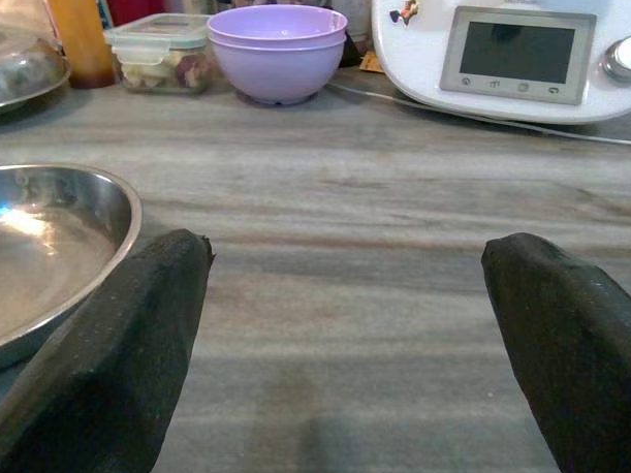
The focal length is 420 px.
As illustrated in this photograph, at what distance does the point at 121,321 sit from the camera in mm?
62

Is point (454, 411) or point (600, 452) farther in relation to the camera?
point (454, 411)

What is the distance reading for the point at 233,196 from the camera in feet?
0.952

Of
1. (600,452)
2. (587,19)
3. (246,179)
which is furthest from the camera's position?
(587,19)

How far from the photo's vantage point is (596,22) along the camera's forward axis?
362 mm

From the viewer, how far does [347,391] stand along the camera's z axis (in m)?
0.171

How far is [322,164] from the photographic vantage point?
33.1cm

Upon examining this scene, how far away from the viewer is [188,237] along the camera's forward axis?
0.091 m

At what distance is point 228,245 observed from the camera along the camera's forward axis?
0.246m

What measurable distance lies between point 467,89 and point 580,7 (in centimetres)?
11.4

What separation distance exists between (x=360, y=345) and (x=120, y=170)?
23.4 cm

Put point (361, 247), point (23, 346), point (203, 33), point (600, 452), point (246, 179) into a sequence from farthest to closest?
point (203, 33) → point (246, 179) → point (361, 247) → point (23, 346) → point (600, 452)

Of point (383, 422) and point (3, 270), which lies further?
point (3, 270)

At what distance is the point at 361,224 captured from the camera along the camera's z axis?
26.6 centimetres

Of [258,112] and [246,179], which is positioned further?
[258,112]

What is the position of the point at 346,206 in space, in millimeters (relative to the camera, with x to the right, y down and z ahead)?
(21, -21, 282)

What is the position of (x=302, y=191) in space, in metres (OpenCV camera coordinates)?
(-0.009, -0.032, 0.298)

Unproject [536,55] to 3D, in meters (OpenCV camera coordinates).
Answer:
(0.196, -0.161, 0.371)

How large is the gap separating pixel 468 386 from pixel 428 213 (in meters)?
0.130

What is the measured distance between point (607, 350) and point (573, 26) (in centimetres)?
40.8

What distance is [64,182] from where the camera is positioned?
0.244 m

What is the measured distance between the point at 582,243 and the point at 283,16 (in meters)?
0.386

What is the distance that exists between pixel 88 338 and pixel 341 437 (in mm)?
121
